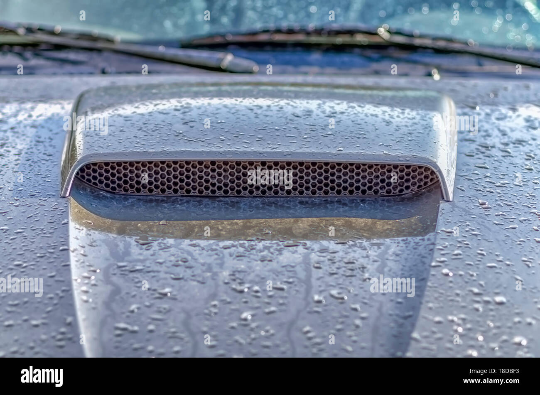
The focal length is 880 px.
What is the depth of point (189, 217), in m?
1.28
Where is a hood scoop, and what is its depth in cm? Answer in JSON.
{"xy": [261, 140], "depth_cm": 133.7}
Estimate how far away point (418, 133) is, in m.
1.38
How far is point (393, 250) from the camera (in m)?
1.20
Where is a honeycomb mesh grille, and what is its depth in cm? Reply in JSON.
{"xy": [250, 179], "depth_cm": 133.3}
